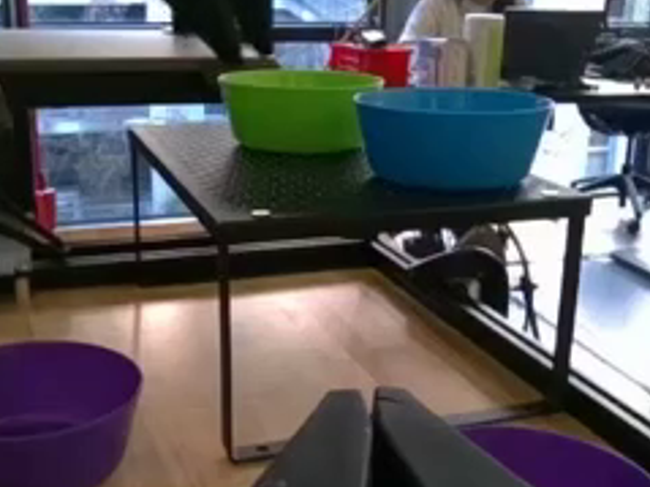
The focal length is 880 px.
Query: Please tell me the depth of the spot at pixel 629,20 as seen from the camera.
Result: about 3.80 m
Query: Distance from camera: which is greater, the spot at pixel 588,257 or the table at 344,199?
Result: the spot at pixel 588,257
Query: Which one is more in the foreground, the spot at pixel 354,414 or the spot at pixel 371,63?
Result: the spot at pixel 354,414
Query: which of the spot at pixel 278,338 and the spot at pixel 618,229 does the camera see from farther away
Result: the spot at pixel 618,229
